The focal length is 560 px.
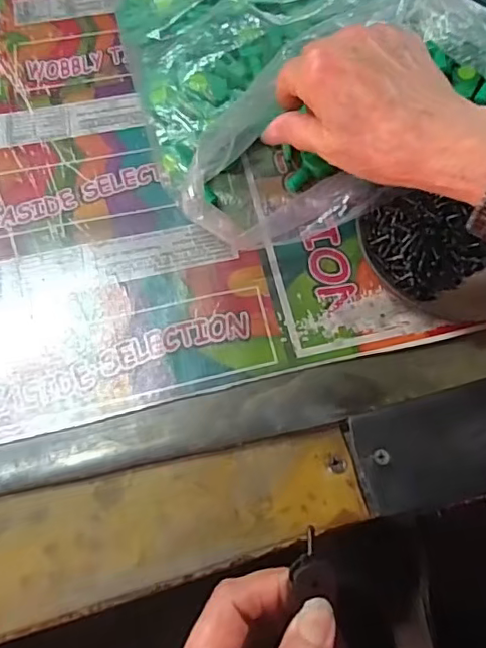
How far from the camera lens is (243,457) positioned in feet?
0.937

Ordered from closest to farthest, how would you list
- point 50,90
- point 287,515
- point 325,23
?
point 287,515 < point 325,23 < point 50,90

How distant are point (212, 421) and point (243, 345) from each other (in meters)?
0.044

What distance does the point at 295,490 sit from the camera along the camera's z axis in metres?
0.282

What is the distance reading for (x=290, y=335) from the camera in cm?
31.0

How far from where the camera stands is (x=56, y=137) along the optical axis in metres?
0.370

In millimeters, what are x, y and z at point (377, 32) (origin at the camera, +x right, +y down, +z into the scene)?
(67, -145, 262)

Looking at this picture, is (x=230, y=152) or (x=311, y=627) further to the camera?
(x=230, y=152)

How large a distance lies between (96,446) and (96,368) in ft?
0.132

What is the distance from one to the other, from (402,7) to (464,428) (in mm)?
272

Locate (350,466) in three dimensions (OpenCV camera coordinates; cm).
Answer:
(5.4, 6.9, 28.5)

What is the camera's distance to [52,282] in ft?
1.079

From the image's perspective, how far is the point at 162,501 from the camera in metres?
0.283

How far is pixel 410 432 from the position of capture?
281 mm

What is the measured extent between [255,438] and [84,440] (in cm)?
8.4

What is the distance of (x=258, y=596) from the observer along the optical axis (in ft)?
0.814

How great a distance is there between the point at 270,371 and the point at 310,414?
30 millimetres

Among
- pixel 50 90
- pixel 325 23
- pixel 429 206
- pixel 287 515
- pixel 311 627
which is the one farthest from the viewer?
pixel 50 90

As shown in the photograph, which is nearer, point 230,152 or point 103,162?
point 230,152

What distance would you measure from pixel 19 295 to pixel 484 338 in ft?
0.855

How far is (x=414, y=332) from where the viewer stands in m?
0.309

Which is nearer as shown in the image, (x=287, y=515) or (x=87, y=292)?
(x=287, y=515)

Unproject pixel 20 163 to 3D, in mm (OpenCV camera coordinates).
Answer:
(-142, -103, 362)
